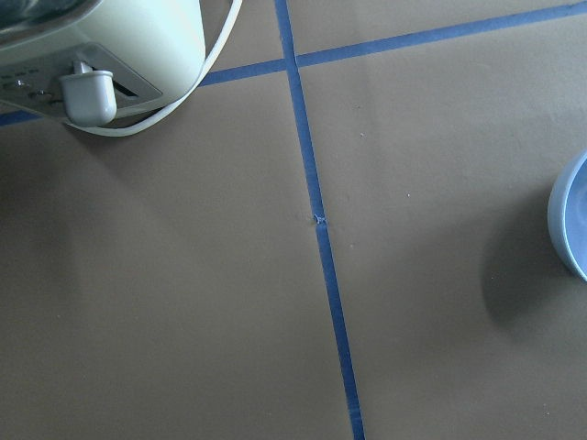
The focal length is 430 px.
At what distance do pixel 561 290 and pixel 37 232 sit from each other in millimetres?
435

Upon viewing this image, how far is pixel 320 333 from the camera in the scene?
353 mm

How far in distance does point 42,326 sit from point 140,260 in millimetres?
101

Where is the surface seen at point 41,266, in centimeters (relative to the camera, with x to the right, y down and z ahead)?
(-21.1, 3.7, 35.5)

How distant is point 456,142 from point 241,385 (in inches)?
10.49

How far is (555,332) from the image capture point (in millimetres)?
348

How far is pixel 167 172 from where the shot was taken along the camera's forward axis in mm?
352

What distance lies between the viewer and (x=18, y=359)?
1.174ft

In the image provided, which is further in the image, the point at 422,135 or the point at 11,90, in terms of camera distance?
the point at 422,135

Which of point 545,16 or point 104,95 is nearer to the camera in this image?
point 104,95

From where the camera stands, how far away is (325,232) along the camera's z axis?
0.351 metres

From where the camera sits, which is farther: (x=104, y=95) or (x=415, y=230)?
(x=415, y=230)

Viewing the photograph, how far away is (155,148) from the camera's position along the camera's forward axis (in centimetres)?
35.1

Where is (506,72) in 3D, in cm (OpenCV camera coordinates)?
(17.1, -12.1, 34.3)

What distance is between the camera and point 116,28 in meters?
0.204

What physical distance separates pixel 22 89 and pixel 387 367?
0.319 m

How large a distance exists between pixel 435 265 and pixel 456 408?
120 millimetres

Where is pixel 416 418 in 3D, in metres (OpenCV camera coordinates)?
(0.102, 0.162, 0.352)

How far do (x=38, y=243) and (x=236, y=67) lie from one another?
21.9cm

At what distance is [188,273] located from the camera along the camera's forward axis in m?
0.354

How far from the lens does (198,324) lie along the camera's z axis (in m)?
0.355
